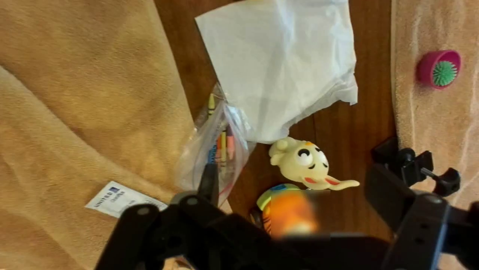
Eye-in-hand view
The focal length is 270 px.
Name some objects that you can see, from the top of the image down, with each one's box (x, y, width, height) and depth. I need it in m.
1. tan towel: [0, 0, 193, 270]; 0.303 m
2. white paper: [196, 0, 161, 143]; 0.357 m
3. tan towel: [392, 0, 87, 209]; 0.506 m
4. pink cup: [417, 50, 44, 40]; 0.417 m
5. green spiky ball: [433, 61, 24, 26]; 0.415 m
6. clear plastic bag: [176, 84, 79, 122]; 0.318 m
7. crayon: [208, 93, 7, 25]; 0.352 m
8. crayon: [226, 126, 9, 33]; 0.324 m
9. crayon: [220, 129, 7, 33]; 0.323 m
10. white paper: [85, 181, 82, 37]; 0.332 m
11. orange toy: [251, 184, 69, 54]; 0.398 m

